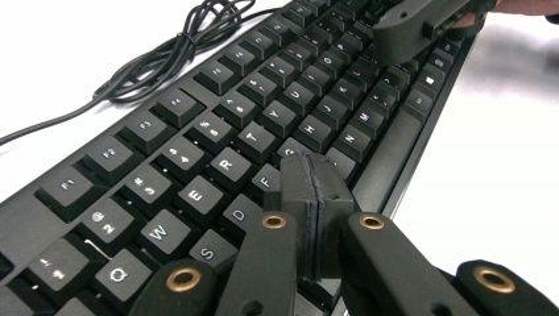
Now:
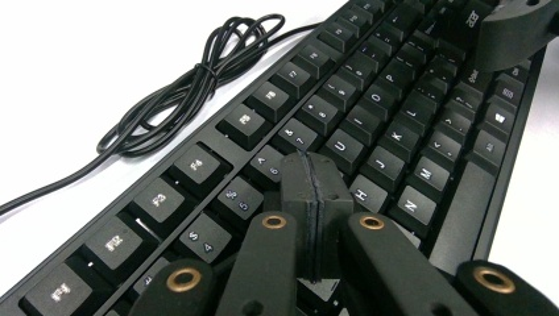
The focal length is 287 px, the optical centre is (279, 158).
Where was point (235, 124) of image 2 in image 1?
[209, 75]
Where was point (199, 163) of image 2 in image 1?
[178, 101]
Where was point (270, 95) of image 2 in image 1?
[239, 54]
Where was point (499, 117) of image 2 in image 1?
[429, 80]
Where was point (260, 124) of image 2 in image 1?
[229, 77]
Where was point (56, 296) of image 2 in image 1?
[64, 188]
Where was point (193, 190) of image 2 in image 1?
[172, 121]
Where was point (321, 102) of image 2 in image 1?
[280, 61]
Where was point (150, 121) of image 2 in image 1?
[137, 77]
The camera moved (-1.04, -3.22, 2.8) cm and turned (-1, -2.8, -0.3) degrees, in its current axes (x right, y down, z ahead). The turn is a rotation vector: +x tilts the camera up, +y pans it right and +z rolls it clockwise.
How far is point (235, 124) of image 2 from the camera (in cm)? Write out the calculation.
Same point in image 1: (209, 75)
Lens distortion: small
Corrected for the turn = (209, 75) rotated by (1, 2.8, 0.3) degrees = (224, 70)
Shift in y = 70 - 124 = -54 px
Pixels from centre = 70 - 158 = -88 px
Depth = (focal length * move down - pixels from centre * move ahead) / shift = (287 * (-3.22) - (-88) * 2.8) / (-54) = (-924.14 - (-246.4)) / (-54) = -677.74 / (-54) = 12.6 cm
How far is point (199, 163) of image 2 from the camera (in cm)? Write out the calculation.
Same point in image 1: (178, 101)
Lens distortion: small
Corrected for the turn = (178, 101) rotated by (1, 2.8, 0.3) degrees = (193, 96)
Shift in y = 96 - 163 = -67 px
Pixels from centre = 96 - 158 = -62 px
Depth = (focal length * move down - pixels from centre * move ahead) / shift = (287 * (-3.22) - (-62) * 2.8) / (-67) = (-924.14 - (-173.6)) / (-67) = -750.54 / (-67) = 11.2 cm
